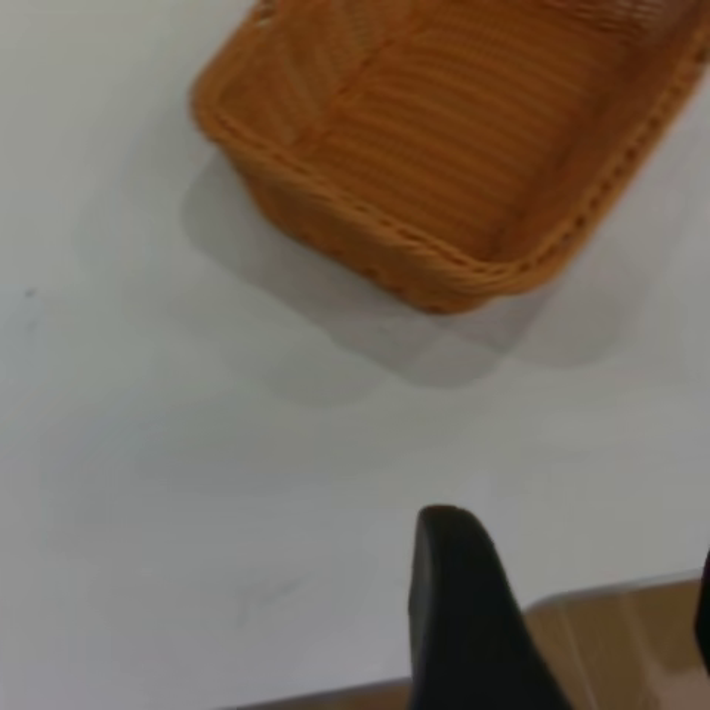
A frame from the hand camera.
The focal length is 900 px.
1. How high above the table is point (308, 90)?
It's 1.4 inches up.
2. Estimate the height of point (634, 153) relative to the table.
Its height is 3.8 inches.
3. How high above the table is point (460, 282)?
Its height is 3.5 inches.
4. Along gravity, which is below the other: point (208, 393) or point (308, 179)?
Point (208, 393) is lower.
